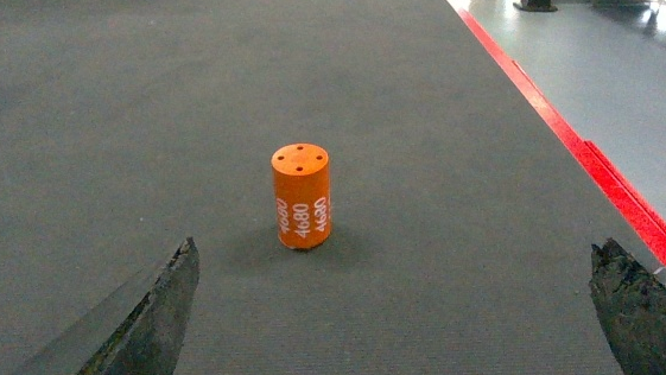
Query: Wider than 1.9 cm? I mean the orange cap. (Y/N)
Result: Y.
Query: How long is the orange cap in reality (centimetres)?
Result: Somewhere around 8.7 cm.
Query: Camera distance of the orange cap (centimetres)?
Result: Looks like 36.7 cm.
